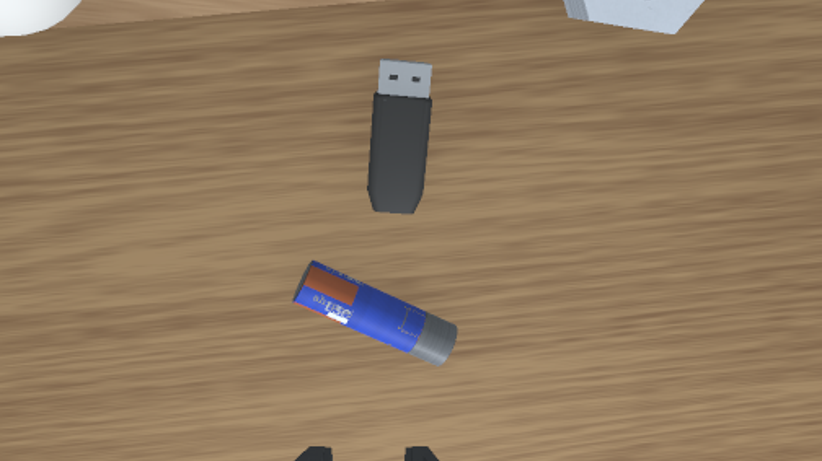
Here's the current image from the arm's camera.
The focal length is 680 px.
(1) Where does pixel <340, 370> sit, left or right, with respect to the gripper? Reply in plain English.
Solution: Relative to the end effector, pixel <340, 370> falls on the left.
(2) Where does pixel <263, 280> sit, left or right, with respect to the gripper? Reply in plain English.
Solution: Relative to the end effector, pixel <263, 280> falls on the left.
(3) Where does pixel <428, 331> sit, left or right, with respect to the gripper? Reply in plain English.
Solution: Relative to the end effector, pixel <428, 331> falls on the right.
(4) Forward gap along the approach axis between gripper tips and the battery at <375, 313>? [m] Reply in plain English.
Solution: The axial distance from the jaws to the battery at <375, 313> is 0.069 m.
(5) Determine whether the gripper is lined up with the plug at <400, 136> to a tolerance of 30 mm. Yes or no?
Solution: No.
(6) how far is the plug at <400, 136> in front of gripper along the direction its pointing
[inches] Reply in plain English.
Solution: Only counting the approach direction, the plug at <400, 136> is forward of the fingertip plane by 3.1 in.
